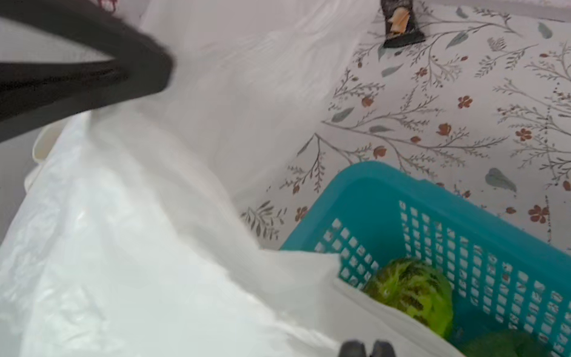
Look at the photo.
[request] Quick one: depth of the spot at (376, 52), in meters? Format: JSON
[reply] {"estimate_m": 0.538}
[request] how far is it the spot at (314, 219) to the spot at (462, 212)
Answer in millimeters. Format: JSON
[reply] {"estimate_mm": 111}
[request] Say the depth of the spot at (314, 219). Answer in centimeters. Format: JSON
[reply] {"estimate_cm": 32.0}
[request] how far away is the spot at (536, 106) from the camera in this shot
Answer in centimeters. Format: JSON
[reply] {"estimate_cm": 38.7}
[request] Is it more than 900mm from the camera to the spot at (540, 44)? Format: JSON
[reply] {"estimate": false}
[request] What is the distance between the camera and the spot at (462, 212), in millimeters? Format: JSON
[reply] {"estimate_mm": 266}
